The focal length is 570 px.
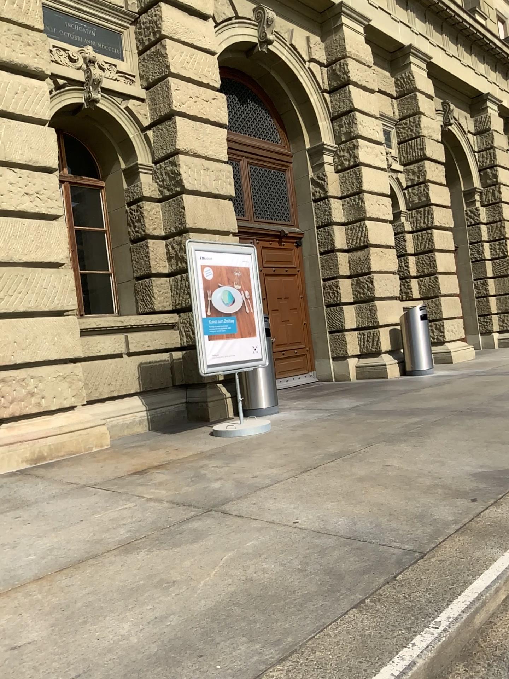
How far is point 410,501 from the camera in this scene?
3.09m

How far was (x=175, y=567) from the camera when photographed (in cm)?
252

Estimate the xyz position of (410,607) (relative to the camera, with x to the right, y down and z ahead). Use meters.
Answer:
(0.55, 0.96, 1.97)

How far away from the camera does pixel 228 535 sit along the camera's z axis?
2.84 meters

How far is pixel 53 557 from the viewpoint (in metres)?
2.81

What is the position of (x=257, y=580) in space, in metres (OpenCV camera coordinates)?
(0.02, 1.01, 2.31)

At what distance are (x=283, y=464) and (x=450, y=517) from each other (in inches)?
62.1

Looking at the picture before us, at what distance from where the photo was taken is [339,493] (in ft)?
11.0

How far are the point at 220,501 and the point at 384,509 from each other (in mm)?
982

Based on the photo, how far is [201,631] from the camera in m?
1.97

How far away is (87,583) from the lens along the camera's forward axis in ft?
8.08

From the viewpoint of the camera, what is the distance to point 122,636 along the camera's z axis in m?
1.99

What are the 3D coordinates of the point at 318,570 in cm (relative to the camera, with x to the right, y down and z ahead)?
(27, 98, 234)

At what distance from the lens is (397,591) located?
2090 mm
